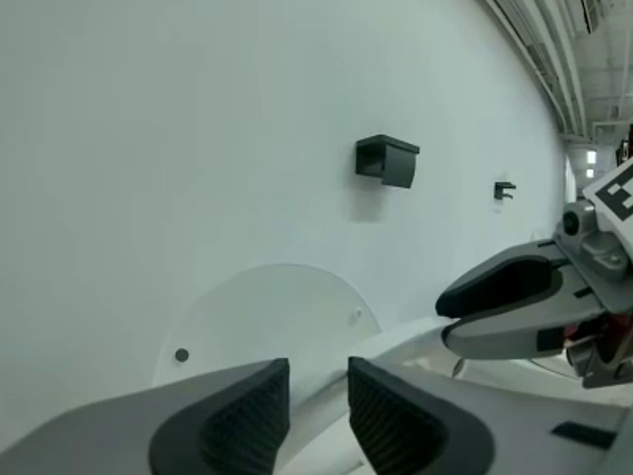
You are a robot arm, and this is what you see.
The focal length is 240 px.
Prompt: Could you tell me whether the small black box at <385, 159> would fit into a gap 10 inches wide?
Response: Yes

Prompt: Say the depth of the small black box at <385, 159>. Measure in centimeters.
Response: 60.3

